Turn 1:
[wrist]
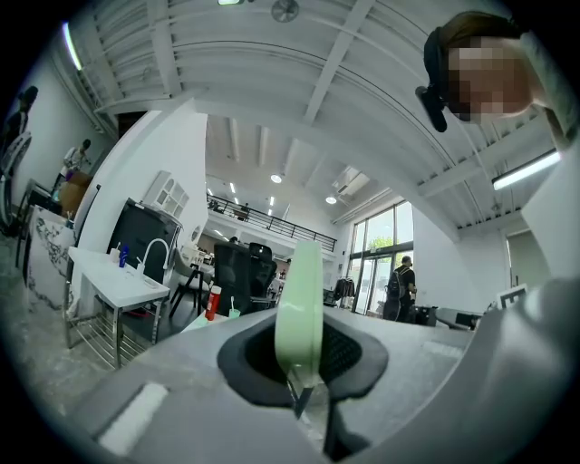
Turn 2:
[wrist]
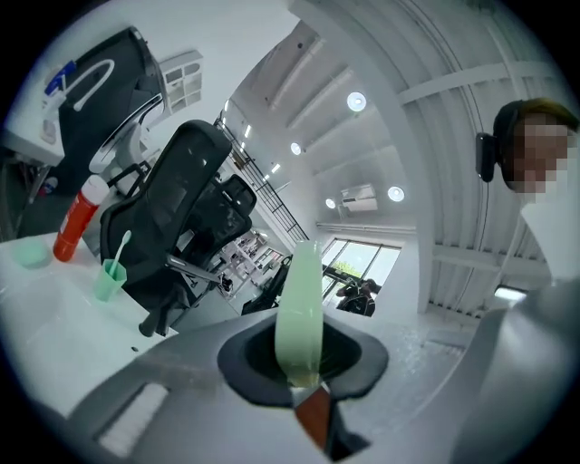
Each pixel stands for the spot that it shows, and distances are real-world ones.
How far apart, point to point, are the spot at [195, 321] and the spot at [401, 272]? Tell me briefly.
Straight line: 4.36 m.
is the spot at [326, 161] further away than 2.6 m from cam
yes
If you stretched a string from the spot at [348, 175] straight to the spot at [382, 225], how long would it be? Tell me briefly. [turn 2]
2.39 m or so.
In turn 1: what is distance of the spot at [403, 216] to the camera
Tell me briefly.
Roughly 3.83 m.
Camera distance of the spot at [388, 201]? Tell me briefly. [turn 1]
About 4.30 m.
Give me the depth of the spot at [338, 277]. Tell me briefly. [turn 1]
About 6.02 m from the camera.
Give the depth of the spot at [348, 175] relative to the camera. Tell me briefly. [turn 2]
Depth: 5.02 m.
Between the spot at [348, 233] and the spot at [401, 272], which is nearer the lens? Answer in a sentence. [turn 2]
The closer one is the spot at [401, 272].
